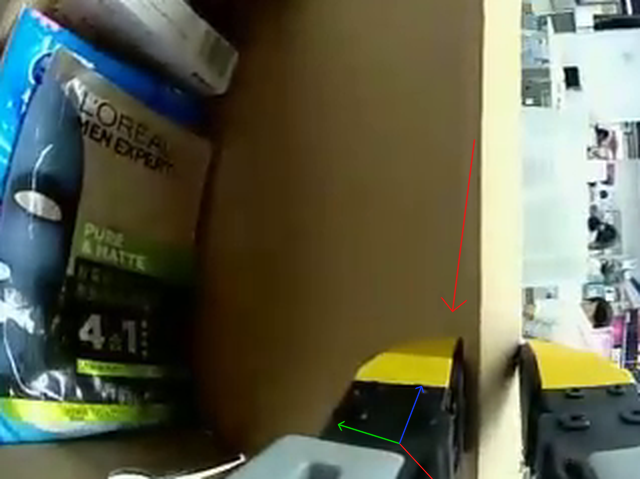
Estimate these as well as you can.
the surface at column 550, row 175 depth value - 35.2 inches
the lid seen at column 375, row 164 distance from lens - 6.6 inches
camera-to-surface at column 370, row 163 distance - 6.7 inches
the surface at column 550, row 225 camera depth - 35.2 inches
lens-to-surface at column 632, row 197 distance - 165.8 inches
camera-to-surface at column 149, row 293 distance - 8.5 inches
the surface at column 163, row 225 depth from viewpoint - 8.8 inches
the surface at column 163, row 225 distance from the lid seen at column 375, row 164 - 5.0 inches
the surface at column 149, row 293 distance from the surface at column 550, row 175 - 37.4 inches
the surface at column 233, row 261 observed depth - 8.9 inches
